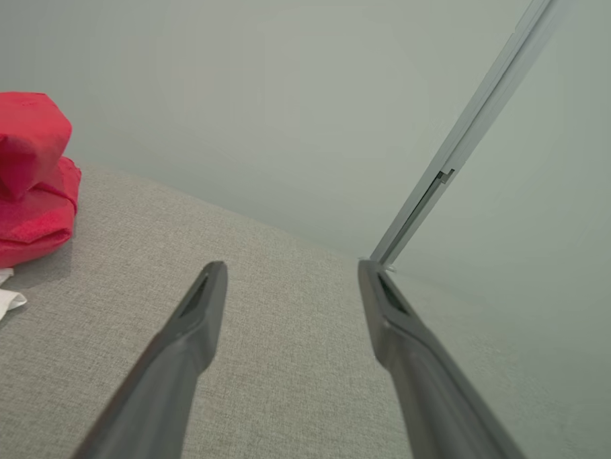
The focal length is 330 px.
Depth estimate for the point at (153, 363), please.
Its depth is about 6.7 cm.
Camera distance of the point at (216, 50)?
The camera is 59.7 cm from the point at (216, 50).
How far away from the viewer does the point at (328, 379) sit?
Estimated at 25.1 cm.
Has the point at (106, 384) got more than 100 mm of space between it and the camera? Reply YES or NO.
YES.
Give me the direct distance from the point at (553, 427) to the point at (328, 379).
25.9 cm
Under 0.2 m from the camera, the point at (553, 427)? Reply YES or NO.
NO.
